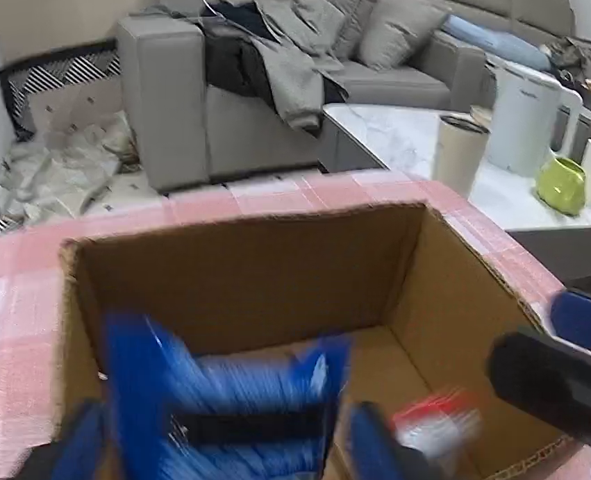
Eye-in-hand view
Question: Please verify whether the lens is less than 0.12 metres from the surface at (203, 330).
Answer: Nope.

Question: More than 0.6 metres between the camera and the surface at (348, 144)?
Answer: Yep.

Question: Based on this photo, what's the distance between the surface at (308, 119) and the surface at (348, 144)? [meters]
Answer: 0.65

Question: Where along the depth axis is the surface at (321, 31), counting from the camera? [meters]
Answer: 1.84

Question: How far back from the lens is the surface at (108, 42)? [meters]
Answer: 2.06

